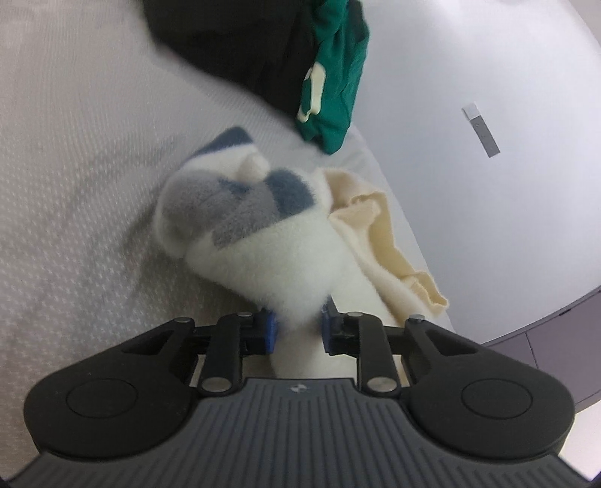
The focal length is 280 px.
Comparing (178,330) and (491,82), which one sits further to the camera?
(491,82)

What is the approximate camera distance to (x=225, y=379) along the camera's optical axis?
0.189ft

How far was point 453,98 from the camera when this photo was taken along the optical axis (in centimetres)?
125.0

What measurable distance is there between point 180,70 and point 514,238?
5.599ft

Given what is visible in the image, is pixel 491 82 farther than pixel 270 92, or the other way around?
pixel 491 82

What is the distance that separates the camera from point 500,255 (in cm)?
133.6

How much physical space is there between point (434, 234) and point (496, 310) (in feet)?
2.19

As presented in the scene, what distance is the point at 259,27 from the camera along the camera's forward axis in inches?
11.28

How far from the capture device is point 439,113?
1310 millimetres

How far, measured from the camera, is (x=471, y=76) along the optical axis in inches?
45.88

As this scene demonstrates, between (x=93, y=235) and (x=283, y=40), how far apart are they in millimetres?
346

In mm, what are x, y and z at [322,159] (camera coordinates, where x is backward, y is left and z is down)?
(-499, -29, -137)

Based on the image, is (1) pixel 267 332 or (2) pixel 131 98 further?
(2) pixel 131 98

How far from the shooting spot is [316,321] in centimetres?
12.2

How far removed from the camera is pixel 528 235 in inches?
48.72

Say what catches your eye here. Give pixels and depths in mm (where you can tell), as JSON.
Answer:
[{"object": "cream garment", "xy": [387, 240], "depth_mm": 357}, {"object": "black garment", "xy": [233, 38], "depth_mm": 281}, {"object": "fluffy white sweater", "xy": [285, 259]}, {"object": "pale quilted bed", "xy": [67, 188]}]

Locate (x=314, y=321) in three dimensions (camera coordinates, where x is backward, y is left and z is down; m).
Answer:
(-0.121, -0.004, 0.040)

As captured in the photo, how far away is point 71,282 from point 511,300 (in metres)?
1.90
